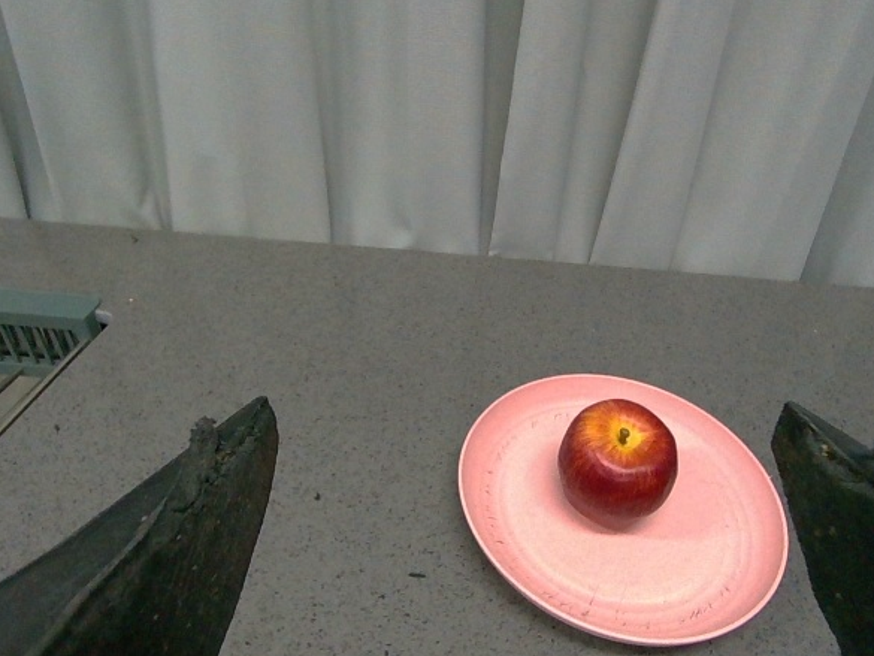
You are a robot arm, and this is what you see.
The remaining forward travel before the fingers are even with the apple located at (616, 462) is 8.0 inches.
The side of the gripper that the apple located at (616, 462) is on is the right.
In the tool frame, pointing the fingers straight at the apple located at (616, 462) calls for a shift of 3.4 inches right and 8.2 inches down.
